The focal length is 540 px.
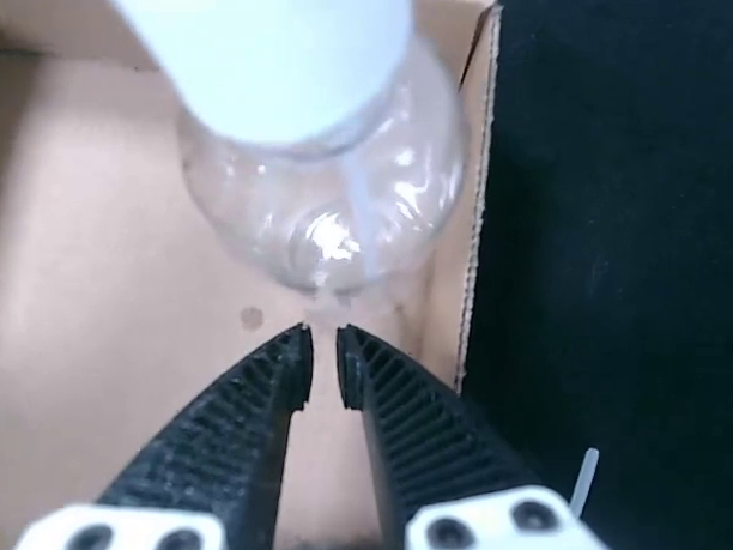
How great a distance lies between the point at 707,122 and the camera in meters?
0.159

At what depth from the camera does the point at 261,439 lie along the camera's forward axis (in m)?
0.095

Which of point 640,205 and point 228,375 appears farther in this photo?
point 640,205

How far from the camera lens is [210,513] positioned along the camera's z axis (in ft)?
0.262

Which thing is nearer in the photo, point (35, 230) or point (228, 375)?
point (228, 375)

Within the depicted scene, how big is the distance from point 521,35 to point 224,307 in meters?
0.121

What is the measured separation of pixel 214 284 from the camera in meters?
0.161

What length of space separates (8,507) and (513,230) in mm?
165

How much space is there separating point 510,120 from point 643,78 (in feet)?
0.134

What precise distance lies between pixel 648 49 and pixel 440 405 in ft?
0.427

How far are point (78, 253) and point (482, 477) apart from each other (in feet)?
0.448

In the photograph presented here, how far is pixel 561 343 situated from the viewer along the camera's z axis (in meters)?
0.153

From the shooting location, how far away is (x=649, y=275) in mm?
154

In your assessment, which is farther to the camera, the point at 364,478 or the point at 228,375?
the point at 364,478

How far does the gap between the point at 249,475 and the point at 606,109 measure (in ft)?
0.464

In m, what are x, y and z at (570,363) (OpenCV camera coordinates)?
(0.057, 0.025, 0.152)

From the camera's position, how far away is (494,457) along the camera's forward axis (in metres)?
0.091

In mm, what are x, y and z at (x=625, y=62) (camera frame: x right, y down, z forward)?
(77, -63, 163)

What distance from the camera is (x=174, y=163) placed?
0.167m

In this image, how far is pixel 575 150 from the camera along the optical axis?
0.525 ft

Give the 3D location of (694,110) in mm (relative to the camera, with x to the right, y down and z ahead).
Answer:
(96, -48, 160)
